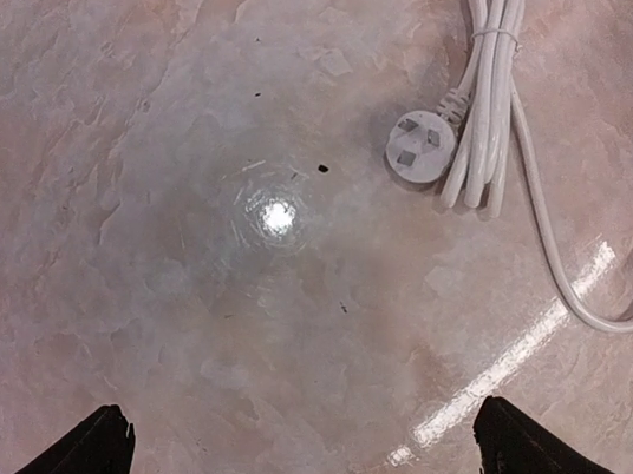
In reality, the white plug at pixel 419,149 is 0.031 metres wide.
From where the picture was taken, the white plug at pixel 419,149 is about 0.189 metres away.
